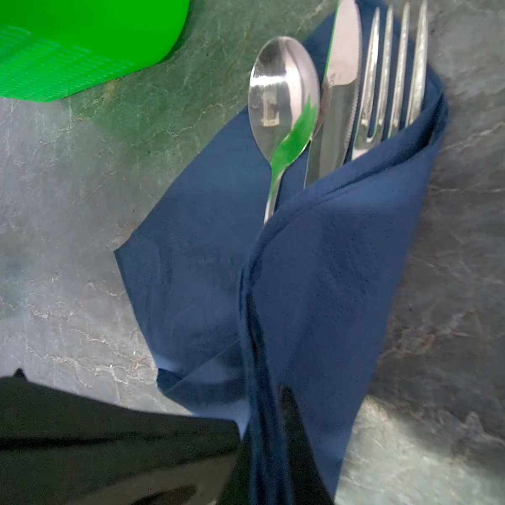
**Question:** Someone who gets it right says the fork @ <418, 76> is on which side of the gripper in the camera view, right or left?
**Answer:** right

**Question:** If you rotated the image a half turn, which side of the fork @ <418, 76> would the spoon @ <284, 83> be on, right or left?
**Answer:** right

